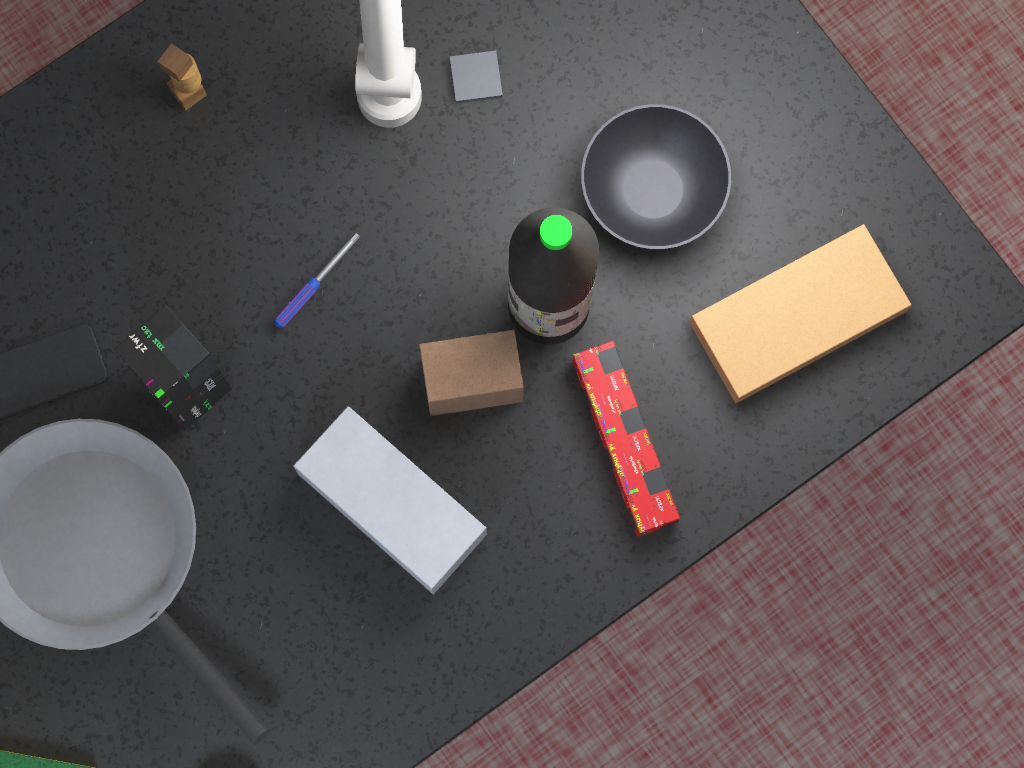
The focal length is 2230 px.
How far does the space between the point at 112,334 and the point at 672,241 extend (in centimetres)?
60.7

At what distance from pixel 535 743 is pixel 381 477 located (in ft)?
2.691

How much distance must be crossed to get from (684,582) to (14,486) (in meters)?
1.042

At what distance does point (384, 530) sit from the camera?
228.1 centimetres

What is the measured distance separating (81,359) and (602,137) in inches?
23.77

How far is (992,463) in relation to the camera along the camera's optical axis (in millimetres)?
3071

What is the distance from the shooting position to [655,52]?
244.4 cm

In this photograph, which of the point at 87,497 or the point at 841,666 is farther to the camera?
the point at 841,666

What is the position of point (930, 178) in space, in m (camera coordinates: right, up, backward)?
(0.455, 0.223, -2.419)

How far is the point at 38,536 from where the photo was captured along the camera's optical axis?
233.6 cm

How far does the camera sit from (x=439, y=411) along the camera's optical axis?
2347 mm

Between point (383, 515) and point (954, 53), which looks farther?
point (954, 53)

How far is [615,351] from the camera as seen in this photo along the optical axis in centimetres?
234.4

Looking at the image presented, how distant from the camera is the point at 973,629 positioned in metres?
3.028

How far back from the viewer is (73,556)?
7.650ft

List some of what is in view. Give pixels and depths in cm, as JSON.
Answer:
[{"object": "bottle", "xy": [551, 274], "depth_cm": 213.0}, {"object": "box", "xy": [472, 372], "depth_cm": 229.1}]

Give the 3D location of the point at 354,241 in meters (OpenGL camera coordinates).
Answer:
(-0.169, 0.153, -2.393)
